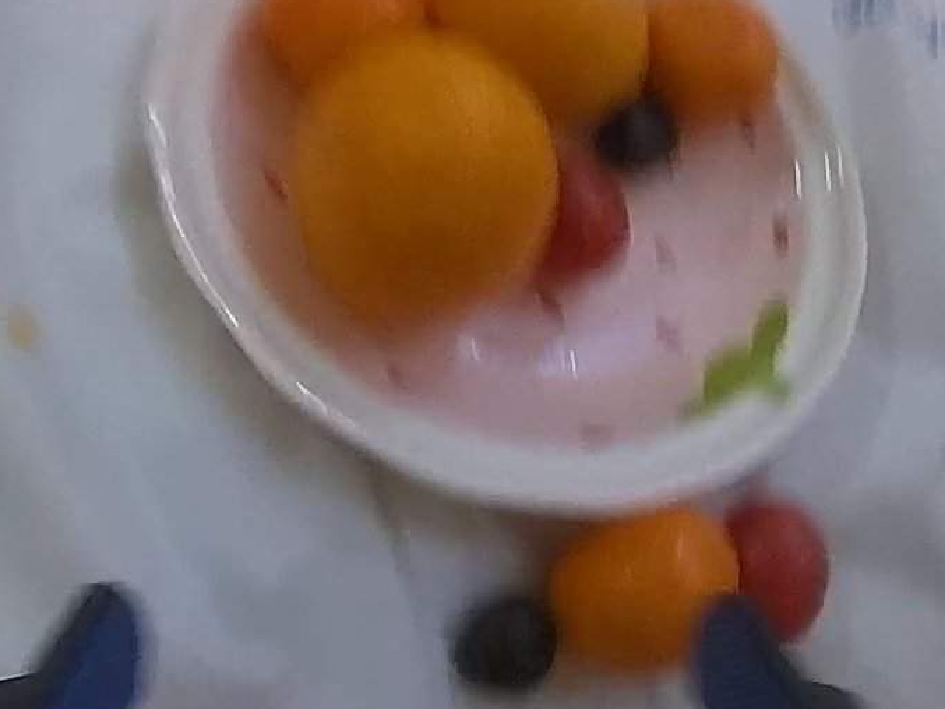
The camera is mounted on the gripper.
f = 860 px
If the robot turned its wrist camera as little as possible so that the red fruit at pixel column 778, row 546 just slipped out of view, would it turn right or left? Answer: left
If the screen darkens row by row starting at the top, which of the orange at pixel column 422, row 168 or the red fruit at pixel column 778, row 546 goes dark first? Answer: the orange
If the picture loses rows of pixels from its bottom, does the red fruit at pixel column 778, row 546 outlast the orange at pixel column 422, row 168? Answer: no
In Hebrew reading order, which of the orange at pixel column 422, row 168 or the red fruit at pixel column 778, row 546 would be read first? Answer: the red fruit
